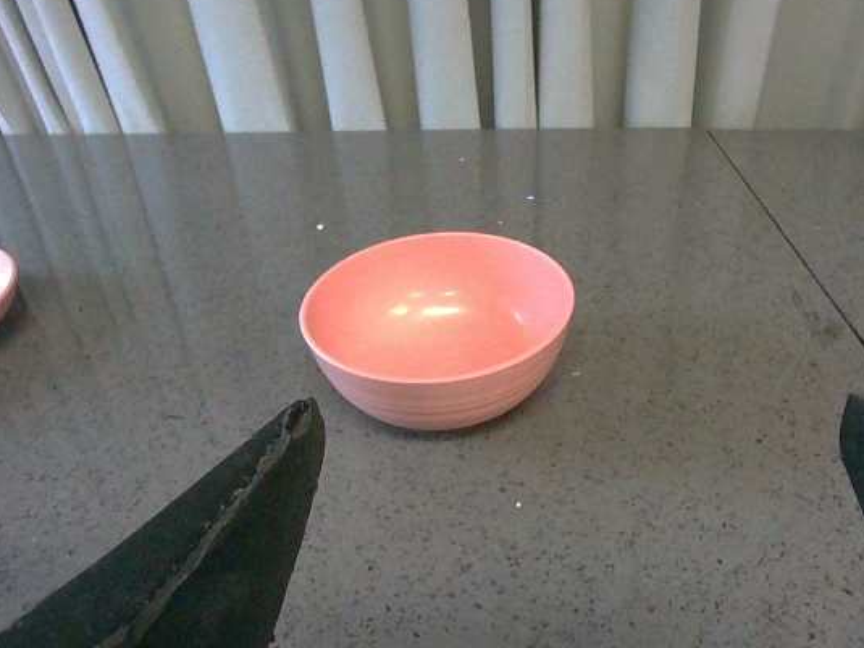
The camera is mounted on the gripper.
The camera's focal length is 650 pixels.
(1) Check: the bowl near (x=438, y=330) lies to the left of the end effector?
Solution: yes
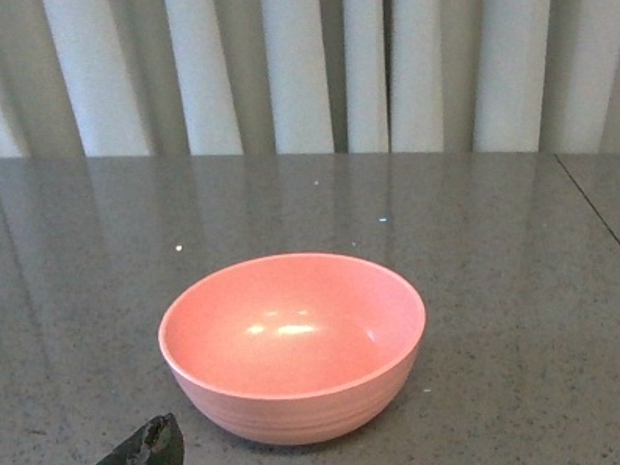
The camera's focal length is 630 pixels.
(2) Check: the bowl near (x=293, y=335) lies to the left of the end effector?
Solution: yes
